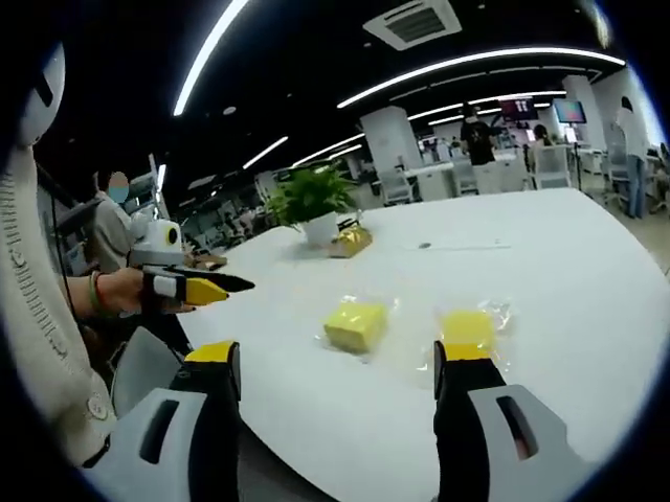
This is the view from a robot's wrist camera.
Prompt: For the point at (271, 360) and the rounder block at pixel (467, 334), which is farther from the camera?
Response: point at (271, 360)

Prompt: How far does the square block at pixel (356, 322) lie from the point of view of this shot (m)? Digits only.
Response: 0.332

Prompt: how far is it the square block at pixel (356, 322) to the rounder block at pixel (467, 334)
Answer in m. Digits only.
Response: 0.170

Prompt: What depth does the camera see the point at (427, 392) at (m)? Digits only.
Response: 0.207

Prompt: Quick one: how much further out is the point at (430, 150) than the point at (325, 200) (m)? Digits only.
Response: 3.975

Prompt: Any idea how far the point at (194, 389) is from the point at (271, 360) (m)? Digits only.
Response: 0.339

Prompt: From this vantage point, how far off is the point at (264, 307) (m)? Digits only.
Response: 0.567

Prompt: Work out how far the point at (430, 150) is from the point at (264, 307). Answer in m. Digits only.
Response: 5.614

